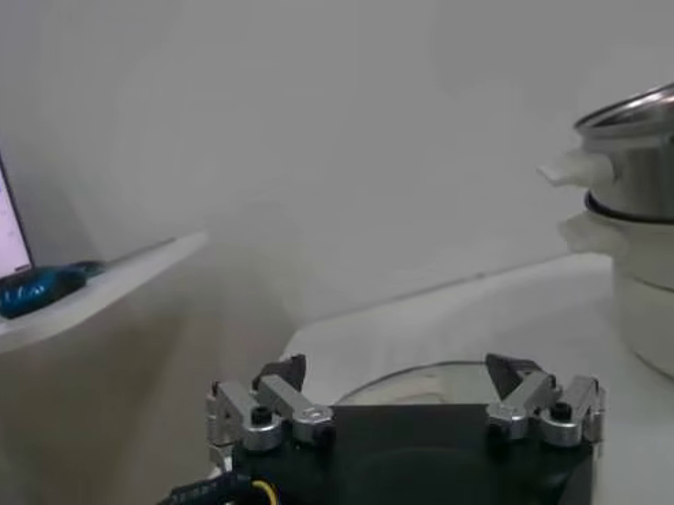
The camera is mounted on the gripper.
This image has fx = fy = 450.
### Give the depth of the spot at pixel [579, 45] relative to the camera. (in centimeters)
It's roughly 60.4 centimeters from the lens.

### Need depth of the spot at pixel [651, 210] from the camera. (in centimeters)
The depth is 30.2 centimeters.

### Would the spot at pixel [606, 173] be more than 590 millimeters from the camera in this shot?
No.

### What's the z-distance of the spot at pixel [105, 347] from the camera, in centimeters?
Close to 88.4 centimeters.

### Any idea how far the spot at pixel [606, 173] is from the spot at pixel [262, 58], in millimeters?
I get 537 millimeters.

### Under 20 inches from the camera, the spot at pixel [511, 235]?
No.

